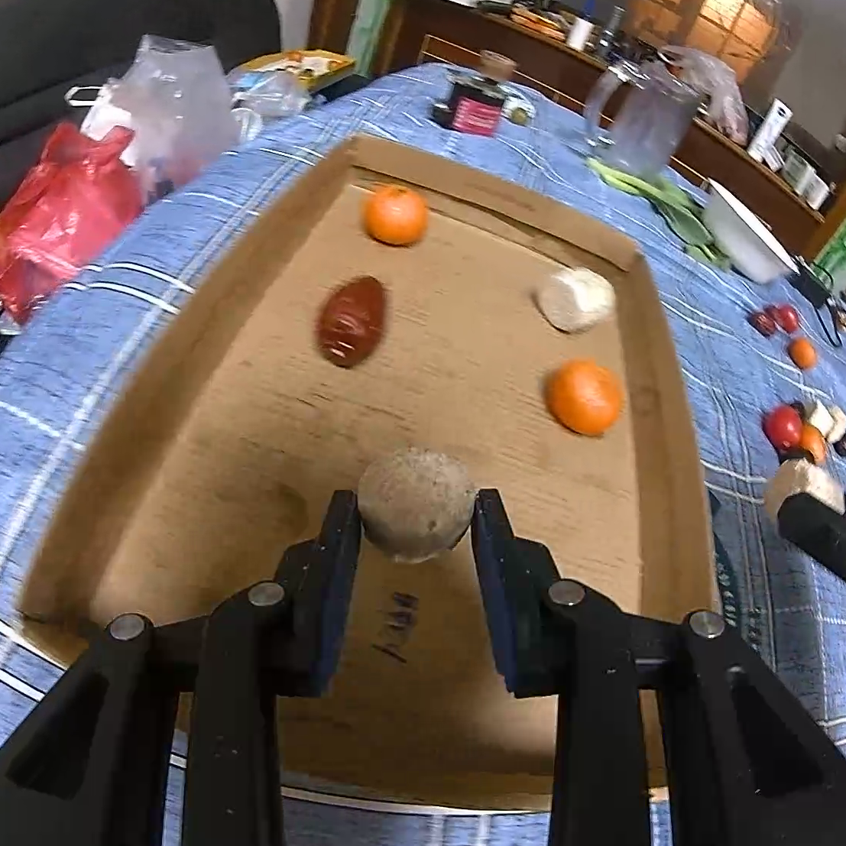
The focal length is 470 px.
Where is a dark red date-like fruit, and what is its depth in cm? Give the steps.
Location: (352, 312)
Endpoints: (346, 366), (354, 280)
Span in pixels = √((354 - 346)² + (366 - 280)²) = 86 px
True span ≈ 3.6 cm
Depth = focal length · true span / span in pixels = 470 · 3.6 / 86 = 19.7 cm
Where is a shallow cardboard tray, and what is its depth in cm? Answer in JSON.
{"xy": [225, 447], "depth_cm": 15.6}
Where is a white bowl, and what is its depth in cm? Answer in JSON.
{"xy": [743, 237], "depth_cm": 38.8}
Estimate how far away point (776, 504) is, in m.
0.13
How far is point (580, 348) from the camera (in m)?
0.25
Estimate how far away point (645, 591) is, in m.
0.16
